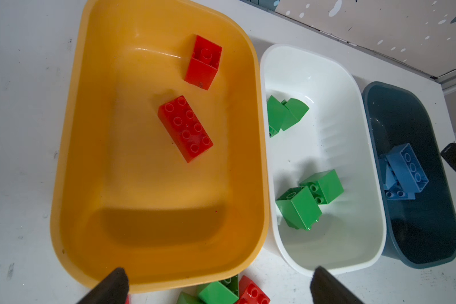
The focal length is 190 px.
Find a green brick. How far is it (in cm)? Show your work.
Position in the image: (301, 212)
Edges: (284, 217), (315, 200)
Size in the image = √((315 - 284)² + (217 - 200)²) = 35 px
Real size ≈ 4.2 cm
Distance = focal length × real size / size in the image = 190 × 4.2 / 35 = 22.8 cm
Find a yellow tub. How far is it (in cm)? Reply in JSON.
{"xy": [163, 217], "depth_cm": 20.3}
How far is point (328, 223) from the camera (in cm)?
27.9
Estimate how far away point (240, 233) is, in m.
0.195
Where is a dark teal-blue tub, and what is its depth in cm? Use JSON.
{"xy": [422, 235], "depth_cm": 31.0}
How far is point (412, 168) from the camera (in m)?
0.293
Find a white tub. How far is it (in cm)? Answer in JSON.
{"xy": [328, 141], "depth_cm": 30.0}
